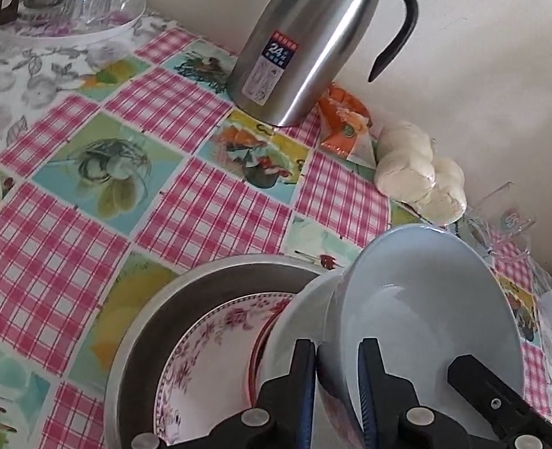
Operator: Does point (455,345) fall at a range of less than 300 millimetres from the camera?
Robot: Yes
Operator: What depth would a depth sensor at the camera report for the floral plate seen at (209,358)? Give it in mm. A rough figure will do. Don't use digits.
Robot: Two hundred thirteen millimetres
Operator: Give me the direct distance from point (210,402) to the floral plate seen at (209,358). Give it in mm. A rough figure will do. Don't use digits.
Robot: Twenty-eight millimetres
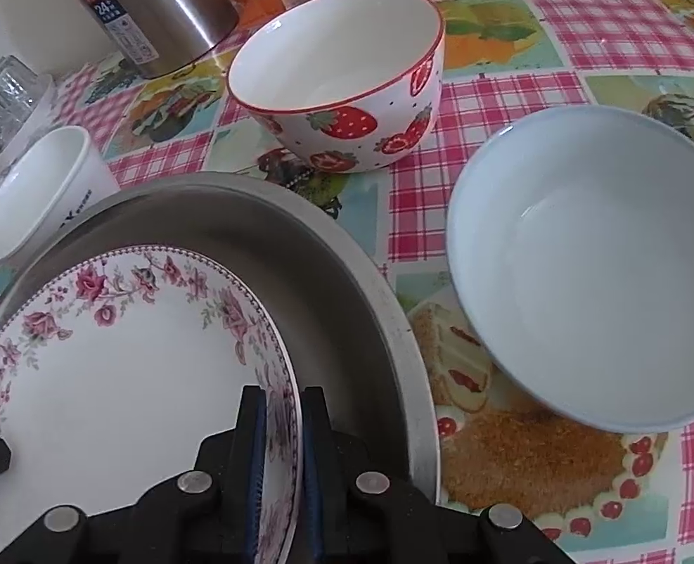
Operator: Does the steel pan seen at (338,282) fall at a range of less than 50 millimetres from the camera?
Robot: No
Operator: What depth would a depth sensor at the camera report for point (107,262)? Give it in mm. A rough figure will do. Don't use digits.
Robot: One hundred sixty-one millimetres
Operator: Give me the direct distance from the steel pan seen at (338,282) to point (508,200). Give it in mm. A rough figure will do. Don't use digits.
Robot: Seventy millimetres
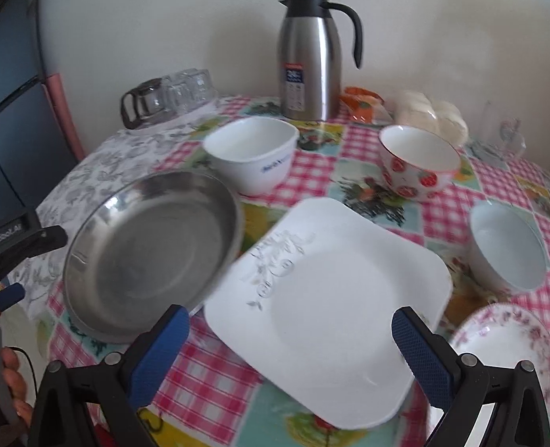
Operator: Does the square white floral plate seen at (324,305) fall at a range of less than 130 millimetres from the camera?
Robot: No
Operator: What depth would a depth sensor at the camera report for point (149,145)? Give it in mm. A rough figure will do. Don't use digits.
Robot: Four hundred fifty-six millimetres
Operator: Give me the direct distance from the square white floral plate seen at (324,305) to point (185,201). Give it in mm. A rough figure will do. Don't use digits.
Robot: Two hundred eighteen millimetres
